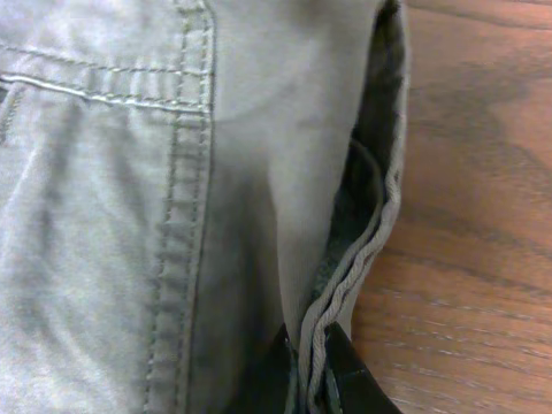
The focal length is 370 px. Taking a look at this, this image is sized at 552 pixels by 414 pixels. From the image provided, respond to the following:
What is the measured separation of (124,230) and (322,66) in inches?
3.93

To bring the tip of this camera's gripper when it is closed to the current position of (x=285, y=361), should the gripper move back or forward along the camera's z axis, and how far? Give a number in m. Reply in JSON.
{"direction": "back", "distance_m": 0.025}

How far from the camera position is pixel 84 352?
148 mm

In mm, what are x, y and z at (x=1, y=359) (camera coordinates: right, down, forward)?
(-105, 58, 153)

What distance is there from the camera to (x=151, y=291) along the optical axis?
5.78 inches

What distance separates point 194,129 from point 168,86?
0.071 ft

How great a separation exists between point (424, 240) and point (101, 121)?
0.449ft

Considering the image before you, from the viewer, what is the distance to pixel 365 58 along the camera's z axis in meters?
0.137

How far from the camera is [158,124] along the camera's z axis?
155 mm

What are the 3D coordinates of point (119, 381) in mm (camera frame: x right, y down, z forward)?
(-58, 65, 144)

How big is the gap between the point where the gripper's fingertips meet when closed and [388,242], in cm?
5.3

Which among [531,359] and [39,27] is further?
[39,27]

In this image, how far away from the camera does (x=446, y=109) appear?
0.132m

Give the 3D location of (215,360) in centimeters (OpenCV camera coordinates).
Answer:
(-2.2, 5.6, 14.0)

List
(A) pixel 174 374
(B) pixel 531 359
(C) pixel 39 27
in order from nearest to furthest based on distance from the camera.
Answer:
(B) pixel 531 359, (A) pixel 174 374, (C) pixel 39 27

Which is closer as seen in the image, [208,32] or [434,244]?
[434,244]

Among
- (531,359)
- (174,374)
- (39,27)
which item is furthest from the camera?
(39,27)

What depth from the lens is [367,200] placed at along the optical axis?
0.425 ft

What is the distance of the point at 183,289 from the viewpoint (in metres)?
0.145

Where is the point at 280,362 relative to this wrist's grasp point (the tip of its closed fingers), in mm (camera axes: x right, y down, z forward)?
(-8, -5, -25)

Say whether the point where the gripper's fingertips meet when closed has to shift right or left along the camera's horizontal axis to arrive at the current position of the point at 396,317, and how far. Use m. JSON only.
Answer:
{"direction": "right", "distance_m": 0.034}

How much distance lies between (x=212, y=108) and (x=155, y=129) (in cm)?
2.5

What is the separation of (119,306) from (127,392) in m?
0.031

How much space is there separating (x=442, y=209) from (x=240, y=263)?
0.250ft

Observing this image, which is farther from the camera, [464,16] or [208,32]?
[208,32]

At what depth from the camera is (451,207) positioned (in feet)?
0.418

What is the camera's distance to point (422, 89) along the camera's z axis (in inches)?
5.30
